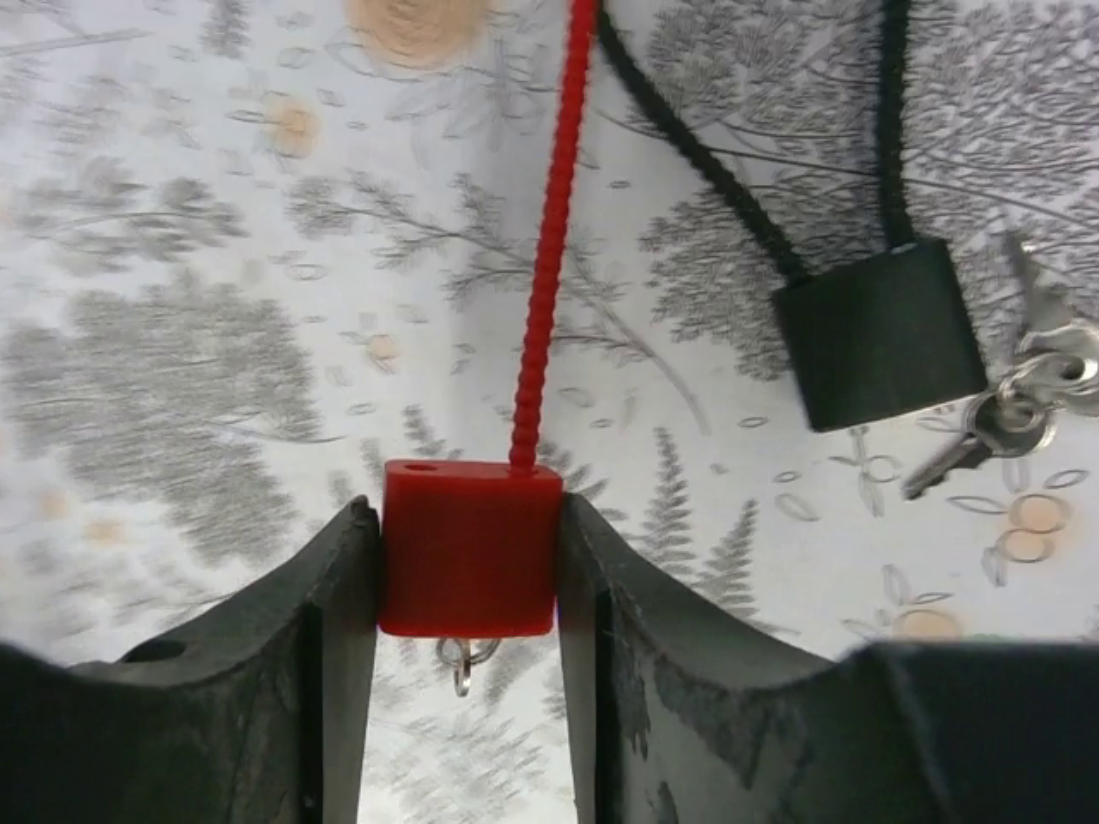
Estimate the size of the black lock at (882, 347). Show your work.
True size ≈ 3.1 cm
Endpoints: (856, 261), (902, 414)
Size in pixels = √((902 − 856)² + (414 − 261)²) = 160 px
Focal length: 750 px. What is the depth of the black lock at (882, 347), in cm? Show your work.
Distance from the camera = focal length × true size / size in pixels = 750 × 3.1 / 160 = 14.5 cm
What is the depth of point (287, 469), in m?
0.243
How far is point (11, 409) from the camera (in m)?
0.297
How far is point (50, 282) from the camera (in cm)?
26.6
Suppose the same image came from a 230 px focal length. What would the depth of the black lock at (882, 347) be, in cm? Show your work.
Distance from the camera = focal length × true size / size in pixels = 230 × 3.1 / 160 = 4.5 cm
